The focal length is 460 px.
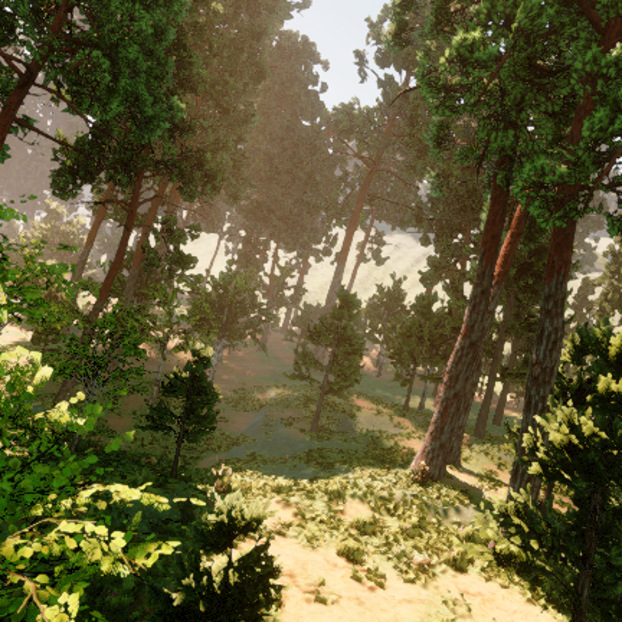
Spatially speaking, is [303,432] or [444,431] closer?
[444,431]

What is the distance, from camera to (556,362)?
37.7 feet

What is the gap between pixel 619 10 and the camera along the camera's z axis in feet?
32.2

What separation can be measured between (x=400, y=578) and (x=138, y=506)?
623 centimetres

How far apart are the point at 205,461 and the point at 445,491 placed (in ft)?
44.9

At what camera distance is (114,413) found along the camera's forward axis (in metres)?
27.0

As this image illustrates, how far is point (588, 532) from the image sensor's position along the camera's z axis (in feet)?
22.9

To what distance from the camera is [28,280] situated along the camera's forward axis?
23477mm

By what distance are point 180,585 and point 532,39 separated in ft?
46.9

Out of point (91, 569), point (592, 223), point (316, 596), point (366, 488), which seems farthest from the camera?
point (592, 223)

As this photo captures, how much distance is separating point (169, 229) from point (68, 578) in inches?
940

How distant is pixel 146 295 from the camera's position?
1569 inches

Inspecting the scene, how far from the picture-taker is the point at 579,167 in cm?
948

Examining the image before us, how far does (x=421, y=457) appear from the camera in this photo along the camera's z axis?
15.5 metres

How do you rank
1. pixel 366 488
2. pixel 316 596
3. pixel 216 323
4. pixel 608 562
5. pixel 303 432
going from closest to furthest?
1. pixel 608 562
2. pixel 316 596
3. pixel 366 488
4. pixel 303 432
5. pixel 216 323

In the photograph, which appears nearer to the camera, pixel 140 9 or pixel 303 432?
pixel 140 9

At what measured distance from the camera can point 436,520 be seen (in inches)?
523

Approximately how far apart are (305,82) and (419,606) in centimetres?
5512

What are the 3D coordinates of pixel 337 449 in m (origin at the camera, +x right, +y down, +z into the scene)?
(1.32, 6.60, 21.87)

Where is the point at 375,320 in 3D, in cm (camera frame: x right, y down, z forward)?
(825, 119, 5811)

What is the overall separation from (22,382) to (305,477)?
1655 centimetres

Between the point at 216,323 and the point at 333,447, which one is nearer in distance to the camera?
the point at 333,447

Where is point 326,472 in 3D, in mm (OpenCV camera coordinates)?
(649, 6487, 18463)
